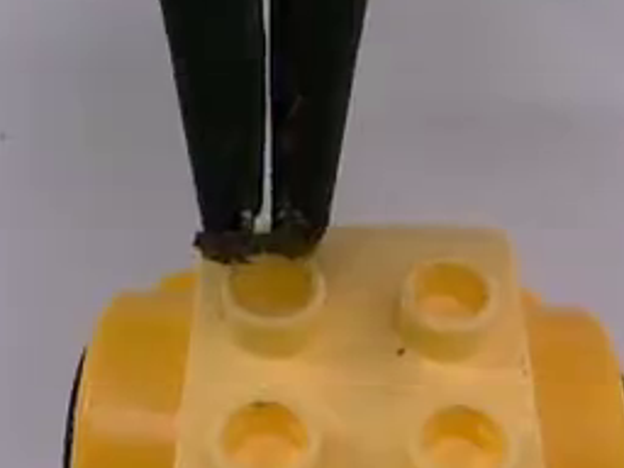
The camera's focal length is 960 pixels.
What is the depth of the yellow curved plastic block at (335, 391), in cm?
8.3
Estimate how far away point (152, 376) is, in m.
0.091
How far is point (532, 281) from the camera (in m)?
0.150
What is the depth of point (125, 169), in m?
0.162
